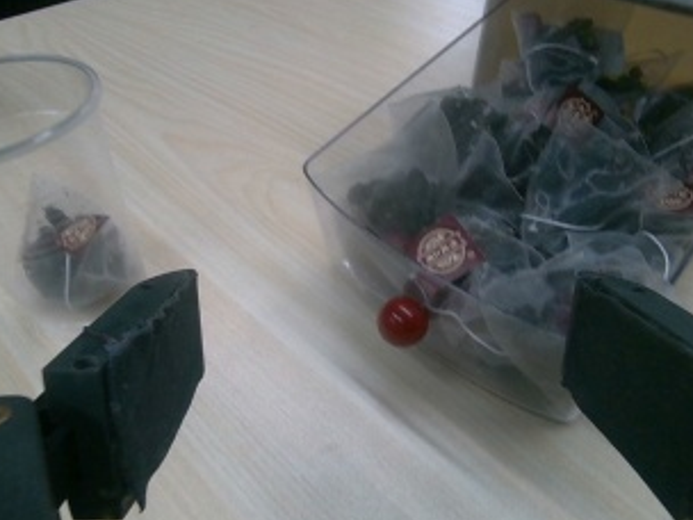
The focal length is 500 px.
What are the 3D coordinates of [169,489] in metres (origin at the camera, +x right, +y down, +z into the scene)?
(-0.058, 0.076, 0.161)

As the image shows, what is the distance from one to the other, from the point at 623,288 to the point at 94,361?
0.274 feet

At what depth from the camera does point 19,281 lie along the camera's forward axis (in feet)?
0.592

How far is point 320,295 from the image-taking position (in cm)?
21.8

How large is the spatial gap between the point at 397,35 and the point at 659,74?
0.240 m

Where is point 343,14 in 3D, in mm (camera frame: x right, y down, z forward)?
(-3, -217, 437)

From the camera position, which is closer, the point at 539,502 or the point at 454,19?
the point at 539,502

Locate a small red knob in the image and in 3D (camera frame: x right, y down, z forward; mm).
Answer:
(402,322), at (18, 21, 165)

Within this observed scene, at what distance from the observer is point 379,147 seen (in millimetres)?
193

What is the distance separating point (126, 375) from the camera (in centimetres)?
6.6

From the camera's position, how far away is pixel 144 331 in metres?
0.071

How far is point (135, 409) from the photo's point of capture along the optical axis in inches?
2.68

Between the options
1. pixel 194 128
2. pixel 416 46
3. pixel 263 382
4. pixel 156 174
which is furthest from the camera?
pixel 416 46

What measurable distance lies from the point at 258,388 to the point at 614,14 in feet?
0.688

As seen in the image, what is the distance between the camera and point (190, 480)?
163mm

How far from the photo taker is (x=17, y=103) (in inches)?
7.10

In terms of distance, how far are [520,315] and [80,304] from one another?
0.168m

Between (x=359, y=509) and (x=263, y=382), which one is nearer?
(x=359, y=509)
